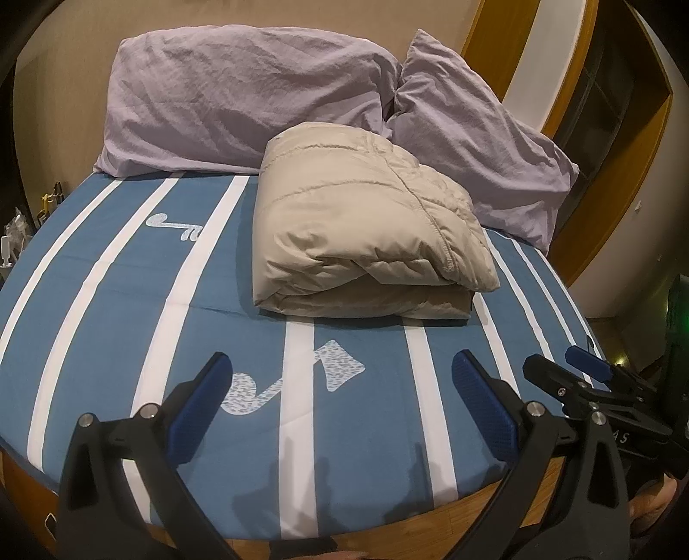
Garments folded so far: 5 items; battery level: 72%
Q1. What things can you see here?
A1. Folded padded item, pillows, striped sheet, bed, gripper jaws

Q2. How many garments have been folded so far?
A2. 5 items

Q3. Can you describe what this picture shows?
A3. A folded beige padded item rests on a bed with a blue and white striped sheet, with pillows behind it and dark gripper jaws in the foreground.

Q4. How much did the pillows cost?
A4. I can't tell their price from a photo.

Q5. Find the depth of the beige padded jacket at (366, 224). Use a full sentence.
A5. The distance between the camera and the beige padded jacket at (366, 224) comes out to 21.9 cm.

